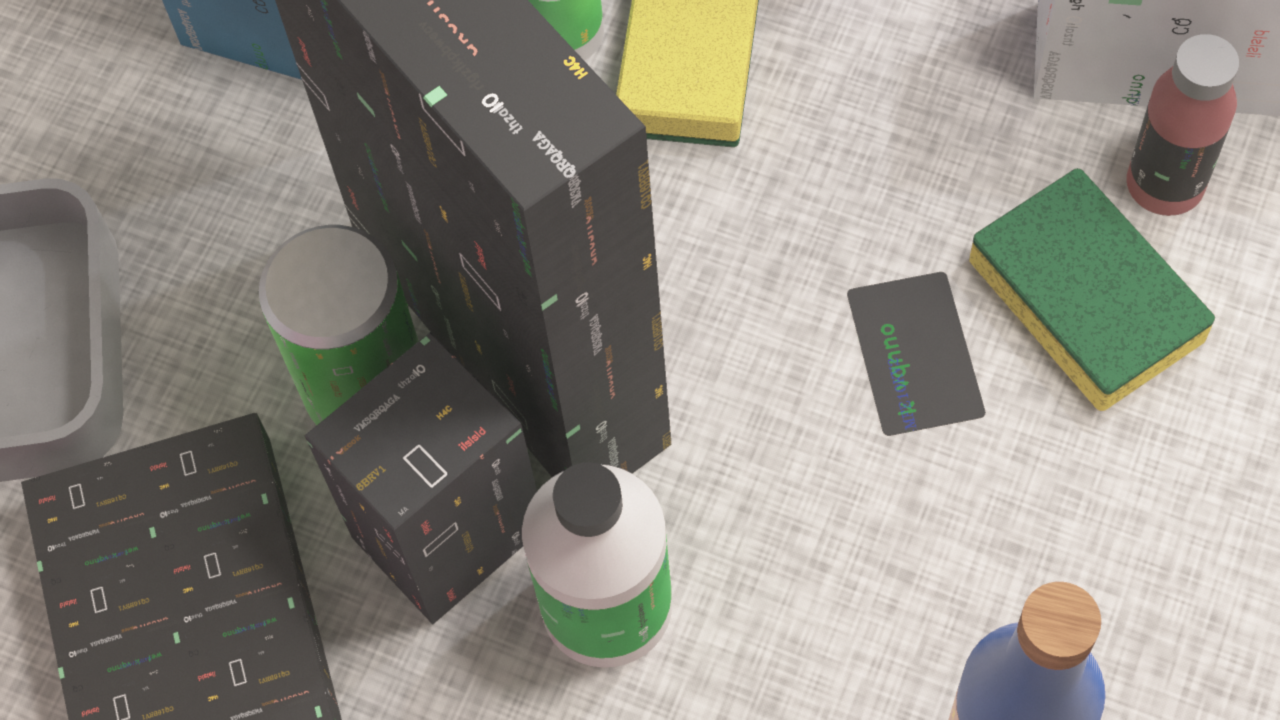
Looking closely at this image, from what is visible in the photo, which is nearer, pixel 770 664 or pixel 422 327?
pixel 770 664

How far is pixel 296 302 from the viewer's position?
1.032 metres

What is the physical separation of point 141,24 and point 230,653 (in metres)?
0.396

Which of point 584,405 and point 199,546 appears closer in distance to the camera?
point 584,405

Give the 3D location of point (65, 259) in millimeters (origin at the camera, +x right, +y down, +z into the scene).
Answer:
(-310, -54, 1183)

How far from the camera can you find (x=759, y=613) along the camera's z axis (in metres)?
1.084

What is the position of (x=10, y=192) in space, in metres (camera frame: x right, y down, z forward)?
(-0.332, -0.088, 1.160)

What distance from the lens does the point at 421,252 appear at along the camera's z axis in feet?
3.428

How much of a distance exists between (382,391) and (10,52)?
39.4 centimetres

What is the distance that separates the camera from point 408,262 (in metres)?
1.089

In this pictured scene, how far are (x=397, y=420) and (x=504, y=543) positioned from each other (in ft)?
0.387

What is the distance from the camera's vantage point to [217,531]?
1078 mm

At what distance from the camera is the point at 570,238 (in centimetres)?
87.1

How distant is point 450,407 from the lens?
39.08 inches

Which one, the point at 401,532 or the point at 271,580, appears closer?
the point at 401,532

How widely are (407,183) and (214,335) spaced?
23.4 centimetres

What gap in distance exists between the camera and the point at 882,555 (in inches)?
43.07

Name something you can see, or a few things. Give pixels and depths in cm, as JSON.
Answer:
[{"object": "box", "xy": [501, 207], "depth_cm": 85.4}]
